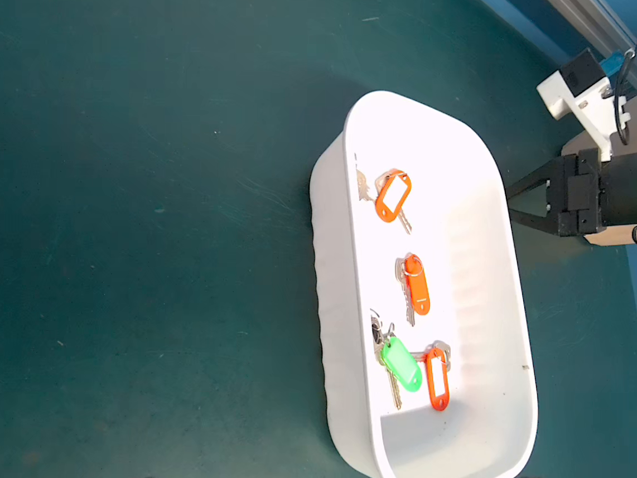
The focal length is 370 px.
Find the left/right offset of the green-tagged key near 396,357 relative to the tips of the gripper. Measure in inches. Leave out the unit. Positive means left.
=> -1.7
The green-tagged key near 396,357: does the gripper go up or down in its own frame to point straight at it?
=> down
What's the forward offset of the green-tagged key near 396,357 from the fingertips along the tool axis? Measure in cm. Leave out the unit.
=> 15.8
